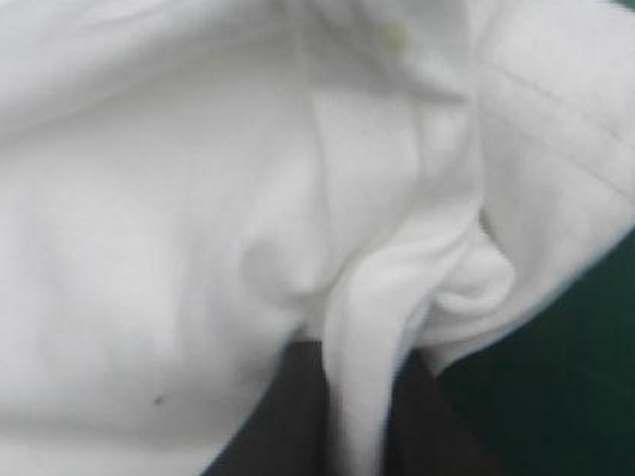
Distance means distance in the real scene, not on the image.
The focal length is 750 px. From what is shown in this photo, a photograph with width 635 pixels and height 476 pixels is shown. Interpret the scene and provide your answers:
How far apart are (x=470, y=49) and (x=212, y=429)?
0.084 meters

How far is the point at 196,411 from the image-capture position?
0.144 metres

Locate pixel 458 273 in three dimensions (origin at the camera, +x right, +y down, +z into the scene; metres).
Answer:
(0.024, 0.006, 0.127)

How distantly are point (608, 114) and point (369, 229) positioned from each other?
0.045 m

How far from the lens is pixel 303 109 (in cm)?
14.0

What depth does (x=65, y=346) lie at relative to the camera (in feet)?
0.506

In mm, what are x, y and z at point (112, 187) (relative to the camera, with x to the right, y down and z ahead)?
(-42, -11, 157)

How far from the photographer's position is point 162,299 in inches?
5.86

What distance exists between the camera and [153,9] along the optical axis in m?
0.145

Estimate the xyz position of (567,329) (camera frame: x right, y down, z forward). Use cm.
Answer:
(4.4, 1.6, 13.2)

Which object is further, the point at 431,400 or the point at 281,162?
the point at 281,162

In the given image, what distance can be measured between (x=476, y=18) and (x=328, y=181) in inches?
1.53

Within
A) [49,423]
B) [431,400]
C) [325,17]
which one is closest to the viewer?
[431,400]

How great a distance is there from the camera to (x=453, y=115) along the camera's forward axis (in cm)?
12.7

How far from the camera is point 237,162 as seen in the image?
0.146 meters

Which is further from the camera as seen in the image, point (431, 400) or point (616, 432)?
point (616, 432)

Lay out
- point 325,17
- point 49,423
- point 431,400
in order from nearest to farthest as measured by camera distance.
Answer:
point 431,400 → point 325,17 → point 49,423

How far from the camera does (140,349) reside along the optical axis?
5.81 inches

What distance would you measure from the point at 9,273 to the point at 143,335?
0.119 ft

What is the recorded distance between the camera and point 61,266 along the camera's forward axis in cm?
15.8

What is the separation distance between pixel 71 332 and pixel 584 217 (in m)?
0.101

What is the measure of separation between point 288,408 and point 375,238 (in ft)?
0.134
